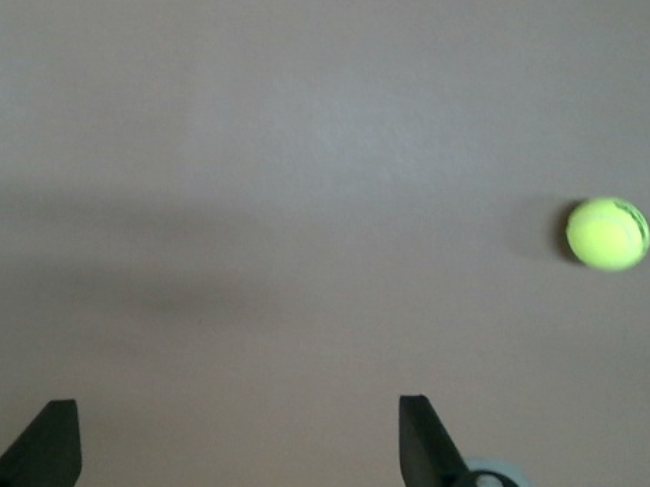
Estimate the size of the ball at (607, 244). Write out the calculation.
Physical size ~ 6.7 cm
Edges: (607, 198), (607, 270)
Size in pixels = 270 - 198 = 72 px
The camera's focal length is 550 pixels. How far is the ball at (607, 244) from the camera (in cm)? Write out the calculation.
Depth = focal length * physical size / size in pixels = 550 * 6.7 / 72 = 51.2 cm
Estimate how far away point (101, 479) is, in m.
0.56
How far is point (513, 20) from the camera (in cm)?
52.4
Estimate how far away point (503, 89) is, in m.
0.53
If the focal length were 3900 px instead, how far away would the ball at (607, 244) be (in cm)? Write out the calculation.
Depth = focal length * physical size / size in pixels = 3900 * 6.7 / 72 = 362.9 cm
